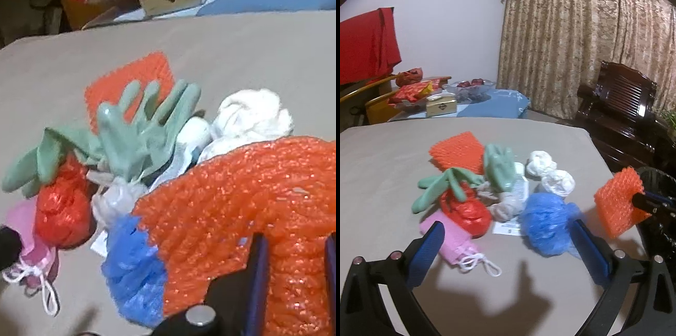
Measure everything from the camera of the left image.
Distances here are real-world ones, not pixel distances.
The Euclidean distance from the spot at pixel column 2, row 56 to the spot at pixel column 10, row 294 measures 35.1 in.
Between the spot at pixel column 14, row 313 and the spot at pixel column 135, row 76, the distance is 10.8 in.
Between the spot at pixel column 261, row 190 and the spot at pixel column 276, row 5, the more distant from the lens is the spot at pixel column 276, row 5.
